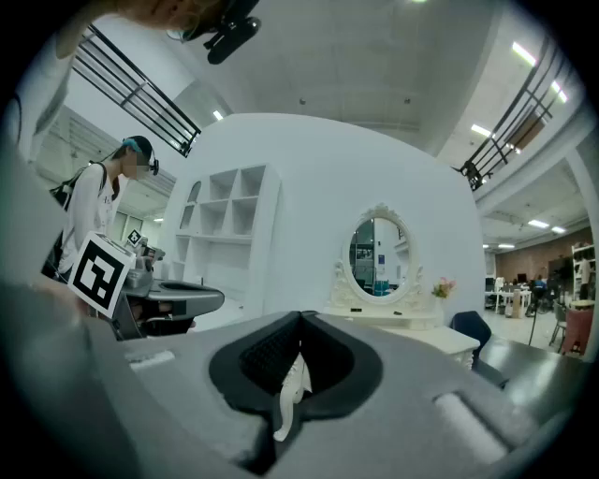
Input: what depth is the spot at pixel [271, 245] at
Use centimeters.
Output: Its depth is about 116.0 centimeters.
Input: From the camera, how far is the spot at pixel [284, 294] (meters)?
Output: It's roughly 1.041 meters from the lens.
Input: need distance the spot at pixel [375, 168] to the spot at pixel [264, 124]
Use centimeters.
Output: They're about 165.3 centimeters apart.
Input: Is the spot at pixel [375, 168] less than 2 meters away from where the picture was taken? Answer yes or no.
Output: yes
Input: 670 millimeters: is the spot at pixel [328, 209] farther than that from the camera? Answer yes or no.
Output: yes
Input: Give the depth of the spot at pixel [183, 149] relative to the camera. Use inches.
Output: Somewhere near 82.9 inches.
